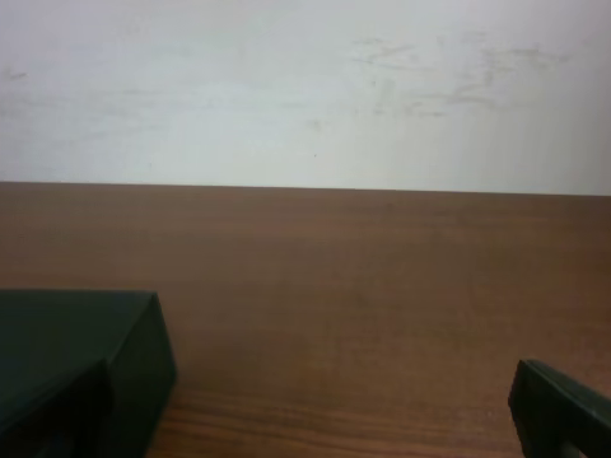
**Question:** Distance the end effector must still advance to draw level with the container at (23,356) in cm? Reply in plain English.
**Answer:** Estimated 10.4 cm.

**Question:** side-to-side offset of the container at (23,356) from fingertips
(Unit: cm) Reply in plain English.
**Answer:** It's 16.1 cm to the left.

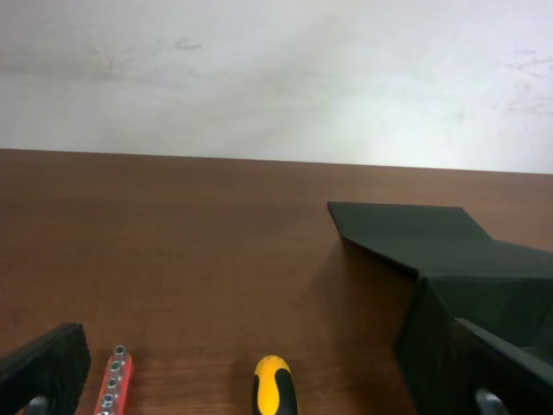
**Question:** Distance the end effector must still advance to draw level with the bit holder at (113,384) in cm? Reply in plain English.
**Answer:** Estimated 9.9 cm.

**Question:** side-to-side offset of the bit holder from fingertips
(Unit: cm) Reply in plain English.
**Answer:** It's 10.2 cm to the left.

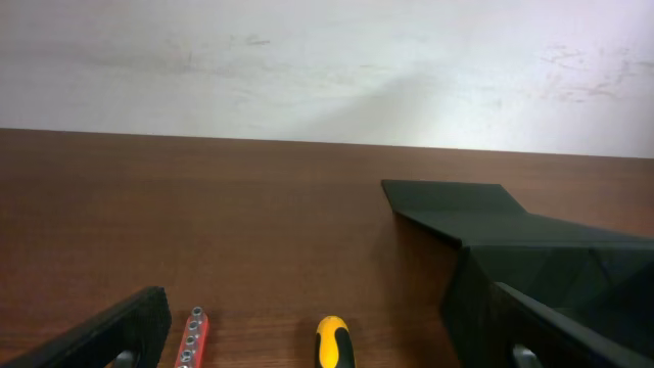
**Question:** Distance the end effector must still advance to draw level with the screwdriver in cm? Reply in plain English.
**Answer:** Estimated 9.4 cm.

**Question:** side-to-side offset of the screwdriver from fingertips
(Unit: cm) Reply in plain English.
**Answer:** It's 0.4 cm to the right.

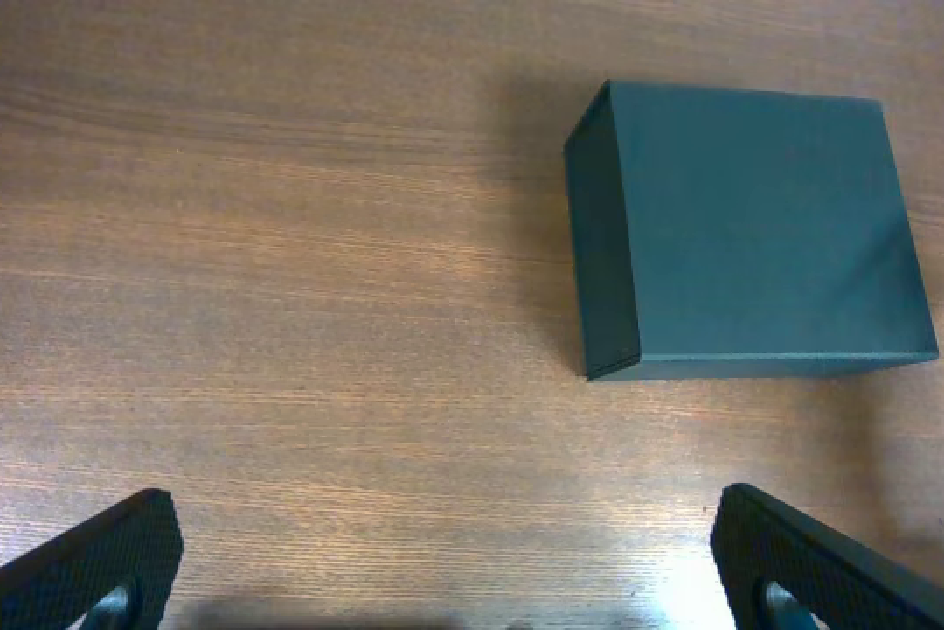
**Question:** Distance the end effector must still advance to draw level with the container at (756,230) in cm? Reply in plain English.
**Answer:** Estimated 26.7 cm.

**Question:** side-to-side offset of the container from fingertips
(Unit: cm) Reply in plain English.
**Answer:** It's 18.8 cm to the right.

